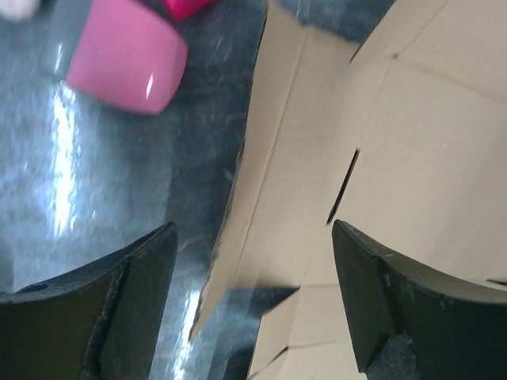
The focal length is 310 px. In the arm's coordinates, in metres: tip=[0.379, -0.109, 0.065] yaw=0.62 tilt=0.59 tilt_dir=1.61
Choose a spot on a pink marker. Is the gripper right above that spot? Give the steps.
Pink marker: at (115, 51)
Where the gripper would land: (226, 190)
Gap right in the picture ~ -0.049 m
Gap up in the picture ~ 0.079 m
Picture right, in the arm's axes = (cos(yaw), sin(yaw)) = (cos(0.62), sin(0.62)) = (0.814, 0.581)
Picture up, in the arm's axes = (-sin(yaw), cos(yaw)) = (-0.581, 0.814)
Move = gap right * picture right + gap up * picture up = -0.049 * (0.814, 0.581) + 0.079 * (-0.581, 0.814) = (-0.086, 0.036) m
New position = tip + move = (0.379, -0.109) + (-0.086, 0.036) = (0.293, -0.073) m
Distance to move = sqrt((-0.086)**2 + 0.036**2) = 0.093 m
Lined up (within 0.02 m)? 0.093 >= 0.02, so no
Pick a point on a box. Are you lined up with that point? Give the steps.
Box: at (386, 131)
Where the gripper would land: (226, 190)
Gap right in the picture ~ 0.118 m
Gap up in the picture ~ 0.029 m
Picture right, in the arm's axes = (cos(yaw), sin(yaw)) = (cos(0.62), sin(0.62)) = (0.814, 0.581)
Picture up, in the arm's axes = (-sin(yaw), cos(yaw)) = (-0.581, 0.814)
Move = gap right * picture right + gap up * picture up = 0.118 * (0.814, 0.581) + 0.029 * (-0.581, 0.814) = (0.079, 0.092) m
New position = tip + move = (0.379, -0.109) + (0.079, 0.092) = (0.458, -0.017) m
Distance to move = sqrt(0.079**2 + 0.092**2) = 0.121 m
Lined up (within 0.02 m)? 0.121 >= 0.02, so no
